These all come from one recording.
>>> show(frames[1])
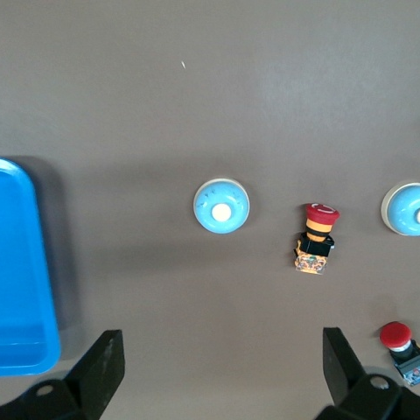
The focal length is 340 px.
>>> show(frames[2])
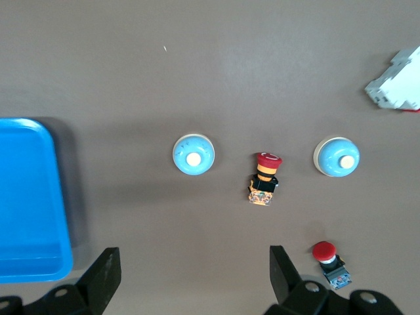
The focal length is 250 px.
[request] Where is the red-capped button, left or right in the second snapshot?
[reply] Right.
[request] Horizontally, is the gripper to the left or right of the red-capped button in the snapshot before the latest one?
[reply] Left.
